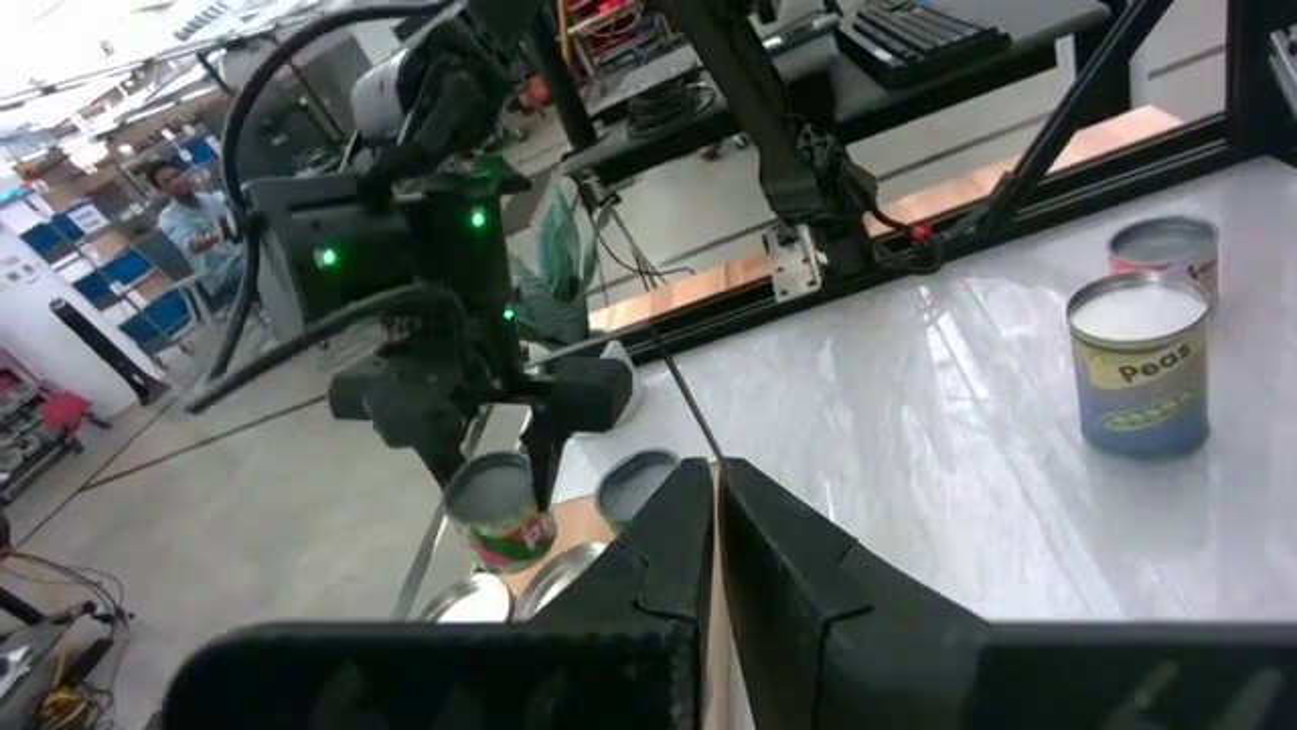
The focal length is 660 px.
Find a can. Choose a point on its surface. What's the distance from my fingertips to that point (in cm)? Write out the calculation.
Where the fingertips would meet: at (715, 486), depth ≈ 11.0 cm
Can: at (1137, 315), depth ≈ 36.7 cm
Forward = object depth − fingertip depth = 36.7 − 11.0 = 25.7 cm
Right of the fingertips ≈ 26.3 cm
Down from the fingertips ≈ -5.1 cm
Distance = √(forward² + right² + down²) = √(25.7² + 26.3² + (-5.1)²) = 37.1 cm
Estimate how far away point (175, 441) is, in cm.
424.6
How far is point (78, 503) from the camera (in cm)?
422.7
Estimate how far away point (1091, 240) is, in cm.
58.3
